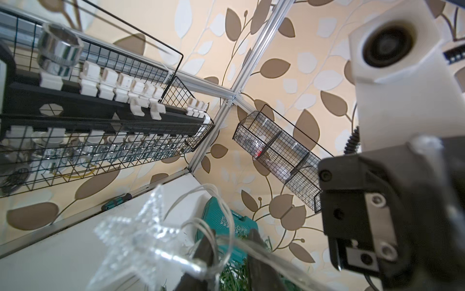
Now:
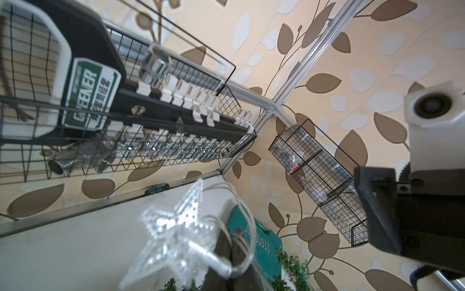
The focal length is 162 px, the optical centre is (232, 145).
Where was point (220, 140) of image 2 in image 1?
[174, 134]
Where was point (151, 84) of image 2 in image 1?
[60, 74]
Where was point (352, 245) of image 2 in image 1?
[315, 212]
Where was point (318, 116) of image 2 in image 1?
[274, 100]
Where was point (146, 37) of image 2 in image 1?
[57, 21]
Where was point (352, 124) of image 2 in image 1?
[304, 103]
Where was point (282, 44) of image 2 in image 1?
[230, 30]
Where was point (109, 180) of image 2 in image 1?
[48, 203]
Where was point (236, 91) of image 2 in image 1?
[189, 81]
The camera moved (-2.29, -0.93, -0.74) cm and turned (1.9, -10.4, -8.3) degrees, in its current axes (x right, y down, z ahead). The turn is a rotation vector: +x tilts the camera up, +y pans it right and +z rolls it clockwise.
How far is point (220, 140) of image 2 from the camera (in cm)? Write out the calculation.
Same point in image 1: (174, 134)
Lens distortion: small
With the camera's turn undone = (174, 134) rotated by (-1.9, 10.4, 8.3) degrees = (207, 134)
Parallax in x = 207 - 220 = -13 px
Pixels from centre = 207 - 232 = -25 px
Depth = (focal length * move right - pixels from centre * move ahead) / parallax = (162 * (-2.29) - (-25) * (-0.74)) / (-13) = (-370.98 - 18.5) / (-13) = -389.48 / (-13) = 30.0 cm
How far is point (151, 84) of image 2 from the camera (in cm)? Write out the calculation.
Same point in image 1: (60, 74)
Lens distortion: small
With the camera's turn undone = (60, 74) rotated by (-1.9, 10.4, 8.3) degrees = (124, 72)
Parallax in x = 124 - 151 = -27 px
Pixels from centre = 124 - 232 = -108 px
Depth = (focal length * move right - pixels from centre * move ahead) / parallax = (162 * (-2.29) - (-108) * (-0.74)) / (-27) = (-370.98 - 79.92) / (-27) = -450.9 / (-27) = 16.7 cm
